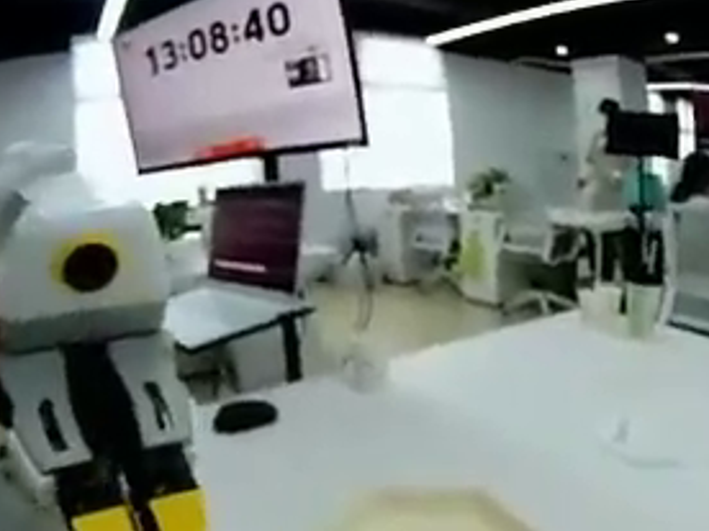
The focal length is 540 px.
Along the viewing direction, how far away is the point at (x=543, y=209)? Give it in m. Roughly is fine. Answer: 4.1 m.
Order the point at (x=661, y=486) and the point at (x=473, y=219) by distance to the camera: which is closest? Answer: The point at (x=661, y=486).
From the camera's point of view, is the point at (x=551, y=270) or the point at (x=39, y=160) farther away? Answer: The point at (x=551, y=270).
